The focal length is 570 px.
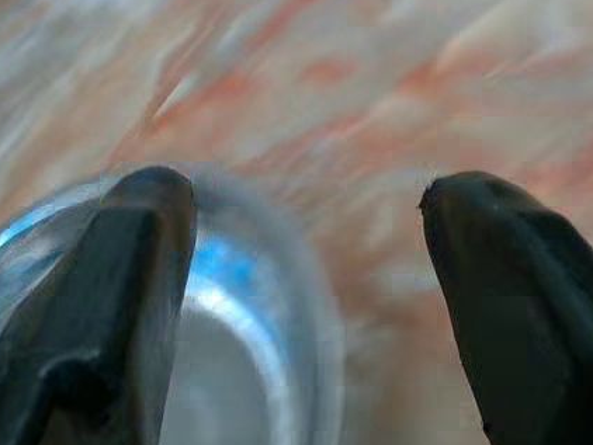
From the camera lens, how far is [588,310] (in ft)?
0.209

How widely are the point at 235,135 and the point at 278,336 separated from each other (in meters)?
0.103

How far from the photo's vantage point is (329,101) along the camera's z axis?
0.720 ft

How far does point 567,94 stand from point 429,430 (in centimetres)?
11.6

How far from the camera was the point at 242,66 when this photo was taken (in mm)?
259

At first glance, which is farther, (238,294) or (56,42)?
(56,42)

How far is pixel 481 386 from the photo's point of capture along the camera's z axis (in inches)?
3.29

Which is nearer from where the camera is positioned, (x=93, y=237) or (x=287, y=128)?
(x=93, y=237)

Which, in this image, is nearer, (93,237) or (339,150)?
(93,237)

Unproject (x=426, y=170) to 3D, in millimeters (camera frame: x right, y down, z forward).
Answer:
(41, -17, 181)

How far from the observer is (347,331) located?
15.0 centimetres

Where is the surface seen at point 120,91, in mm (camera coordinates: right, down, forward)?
(-97, -71, 293)

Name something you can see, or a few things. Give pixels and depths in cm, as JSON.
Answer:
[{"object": "bowl", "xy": [201, 409], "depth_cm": 15.4}]

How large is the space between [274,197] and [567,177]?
9.1 cm

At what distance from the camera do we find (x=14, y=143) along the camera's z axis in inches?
12.15

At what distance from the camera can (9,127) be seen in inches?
12.74

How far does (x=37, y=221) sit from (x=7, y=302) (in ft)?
0.096

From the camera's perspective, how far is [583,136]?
169mm
